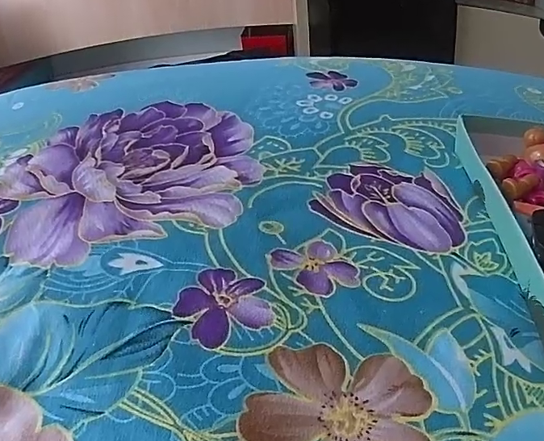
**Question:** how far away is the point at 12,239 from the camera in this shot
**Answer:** approximately 28.0 centimeters

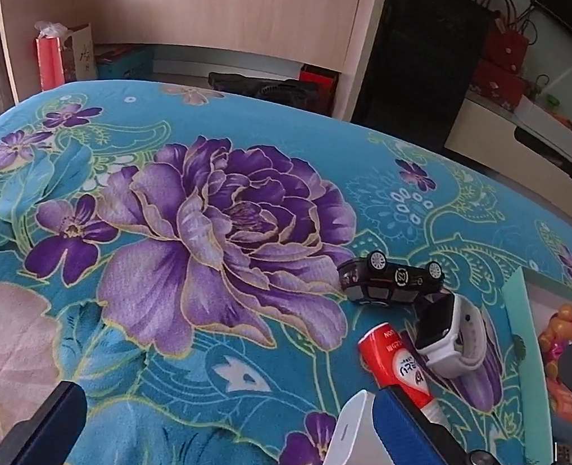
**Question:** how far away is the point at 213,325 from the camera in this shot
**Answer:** approximately 17.8 centimeters

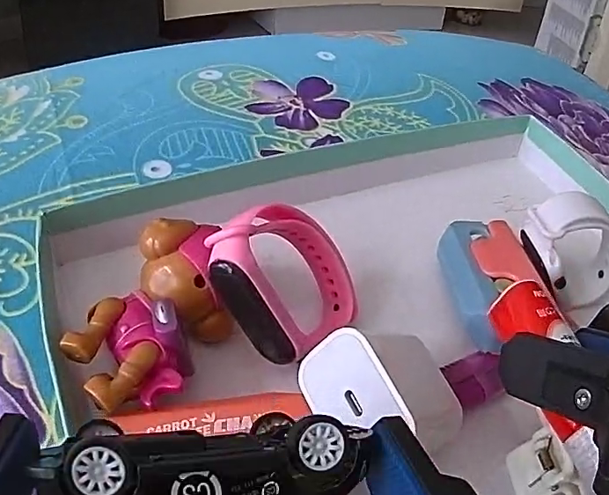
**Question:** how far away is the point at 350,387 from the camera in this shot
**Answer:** approximately 15.2 centimeters

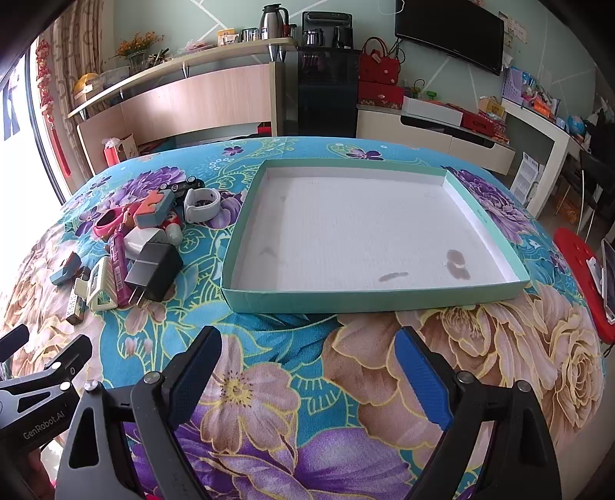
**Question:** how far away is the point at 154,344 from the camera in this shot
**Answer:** approximately 15.7 centimeters

